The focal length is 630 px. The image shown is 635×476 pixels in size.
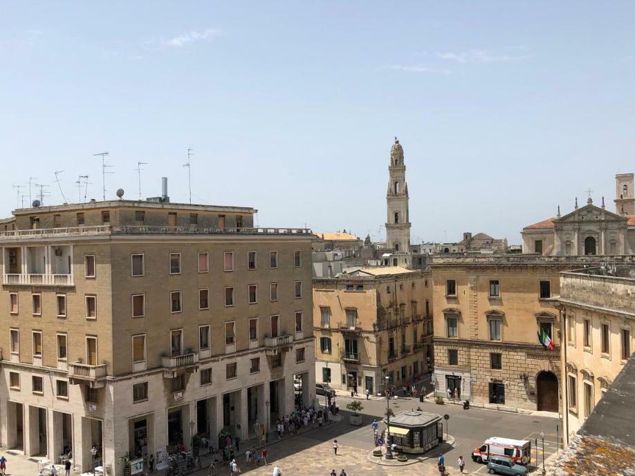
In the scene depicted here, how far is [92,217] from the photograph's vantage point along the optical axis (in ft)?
158

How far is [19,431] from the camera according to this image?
162ft

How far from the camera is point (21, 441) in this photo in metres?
48.7

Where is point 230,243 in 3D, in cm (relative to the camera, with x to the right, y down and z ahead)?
(-720, 47, 5144)

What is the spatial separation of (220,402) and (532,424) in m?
26.2

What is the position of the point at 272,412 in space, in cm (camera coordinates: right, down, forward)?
(-422, 1625, 5745)

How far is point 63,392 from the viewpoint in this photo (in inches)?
1709

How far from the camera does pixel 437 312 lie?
2508 inches

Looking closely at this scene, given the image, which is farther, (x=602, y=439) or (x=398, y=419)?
(x=398, y=419)

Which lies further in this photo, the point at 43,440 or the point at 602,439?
the point at 43,440

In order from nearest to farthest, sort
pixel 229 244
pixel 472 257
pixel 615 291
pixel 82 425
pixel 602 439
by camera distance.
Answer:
1. pixel 602 439
2. pixel 615 291
3. pixel 82 425
4. pixel 229 244
5. pixel 472 257

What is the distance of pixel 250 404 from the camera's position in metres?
57.6

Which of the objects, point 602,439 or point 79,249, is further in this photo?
point 79,249

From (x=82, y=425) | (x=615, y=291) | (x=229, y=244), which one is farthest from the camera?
(x=229, y=244)

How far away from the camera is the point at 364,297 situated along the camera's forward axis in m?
66.0

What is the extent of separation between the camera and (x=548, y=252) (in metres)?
78.7

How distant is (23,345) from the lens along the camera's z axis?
46.6 meters

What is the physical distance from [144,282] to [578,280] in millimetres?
27883

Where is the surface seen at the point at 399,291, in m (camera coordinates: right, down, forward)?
(9.09, 6.04, 70.06)

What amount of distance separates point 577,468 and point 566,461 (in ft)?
0.28

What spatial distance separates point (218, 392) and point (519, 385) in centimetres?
2846

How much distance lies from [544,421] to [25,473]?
41.7 m

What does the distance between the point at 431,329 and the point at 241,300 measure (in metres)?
33.9
